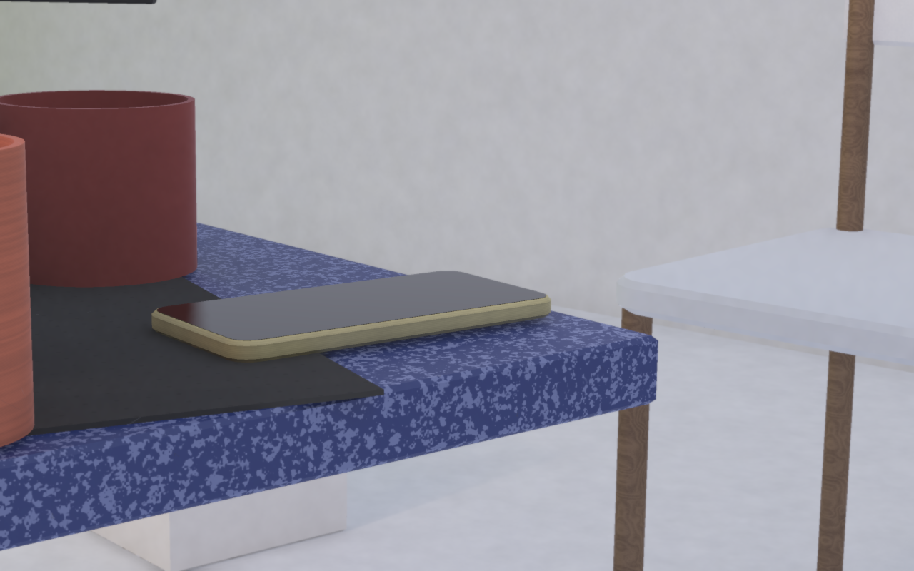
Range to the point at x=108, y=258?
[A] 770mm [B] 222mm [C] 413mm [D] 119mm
A
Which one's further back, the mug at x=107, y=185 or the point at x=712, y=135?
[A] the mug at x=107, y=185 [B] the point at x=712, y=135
B
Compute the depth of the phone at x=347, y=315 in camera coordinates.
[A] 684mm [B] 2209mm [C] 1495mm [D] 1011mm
A
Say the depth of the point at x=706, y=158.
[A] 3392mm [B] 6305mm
A
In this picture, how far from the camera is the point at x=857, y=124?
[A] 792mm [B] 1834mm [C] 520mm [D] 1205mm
B
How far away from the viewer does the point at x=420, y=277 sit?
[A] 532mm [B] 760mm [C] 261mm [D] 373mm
B
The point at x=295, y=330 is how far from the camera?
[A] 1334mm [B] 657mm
B
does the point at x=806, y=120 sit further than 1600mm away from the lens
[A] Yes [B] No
A
